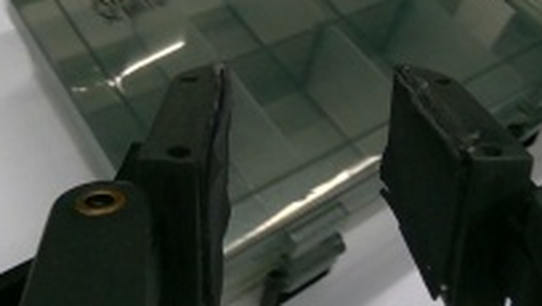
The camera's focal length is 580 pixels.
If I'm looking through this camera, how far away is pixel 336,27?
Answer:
0.218 m.
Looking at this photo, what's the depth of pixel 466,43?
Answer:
0.228 m.
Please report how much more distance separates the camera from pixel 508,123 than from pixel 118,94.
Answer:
0.045 m.
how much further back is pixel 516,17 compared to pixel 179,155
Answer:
0.151 m.
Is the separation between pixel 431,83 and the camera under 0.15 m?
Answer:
Yes.
